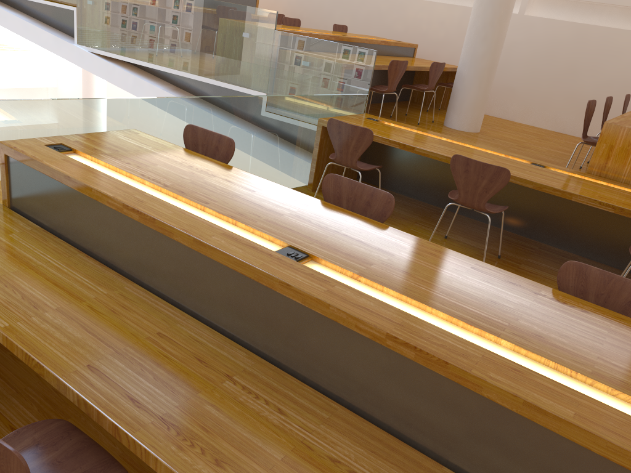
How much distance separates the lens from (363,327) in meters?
1.58

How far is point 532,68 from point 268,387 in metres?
7.08

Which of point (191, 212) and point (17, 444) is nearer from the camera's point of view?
point (17, 444)

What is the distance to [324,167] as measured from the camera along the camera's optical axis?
458cm

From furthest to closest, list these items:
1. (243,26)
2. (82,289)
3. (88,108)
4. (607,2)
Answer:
1. (607,2)
2. (243,26)
3. (88,108)
4. (82,289)

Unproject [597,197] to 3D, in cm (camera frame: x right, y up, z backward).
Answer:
(174, 24, -338)

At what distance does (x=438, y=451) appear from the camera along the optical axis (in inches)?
60.6

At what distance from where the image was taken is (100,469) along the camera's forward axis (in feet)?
5.28

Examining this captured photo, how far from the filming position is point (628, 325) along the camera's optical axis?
5.92 feet

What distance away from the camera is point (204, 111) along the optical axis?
11.6 ft

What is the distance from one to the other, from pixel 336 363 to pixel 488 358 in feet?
1.49

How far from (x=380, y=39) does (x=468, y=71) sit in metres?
1.53

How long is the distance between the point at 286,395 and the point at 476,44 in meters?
5.32

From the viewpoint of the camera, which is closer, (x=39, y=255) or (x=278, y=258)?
(x=278, y=258)

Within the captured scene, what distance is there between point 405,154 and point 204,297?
125 inches

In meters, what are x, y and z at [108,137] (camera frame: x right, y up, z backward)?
(-1.10, 0.53, -2.90)

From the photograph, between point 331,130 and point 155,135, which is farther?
point 331,130

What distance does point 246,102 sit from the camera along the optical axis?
12.4 feet

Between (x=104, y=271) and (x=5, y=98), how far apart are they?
13.5 metres

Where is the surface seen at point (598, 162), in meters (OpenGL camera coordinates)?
(2.05, 0.54, -3.97)

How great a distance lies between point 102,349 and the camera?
1.75 meters

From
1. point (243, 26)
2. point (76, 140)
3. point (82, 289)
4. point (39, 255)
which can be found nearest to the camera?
point (82, 289)

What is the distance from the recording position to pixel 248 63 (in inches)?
215
